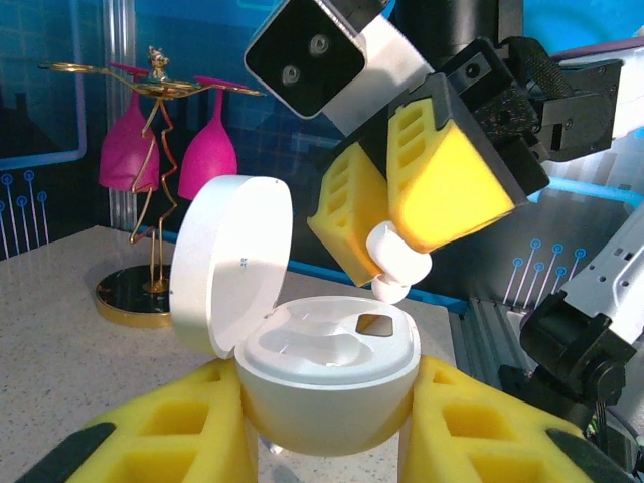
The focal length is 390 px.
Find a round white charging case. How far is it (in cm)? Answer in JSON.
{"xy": [327, 377], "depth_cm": 6.8}
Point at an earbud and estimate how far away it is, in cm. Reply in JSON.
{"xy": [399, 265], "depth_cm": 11.3}
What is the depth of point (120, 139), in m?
0.540
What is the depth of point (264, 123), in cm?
72.1
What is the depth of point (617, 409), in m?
0.491
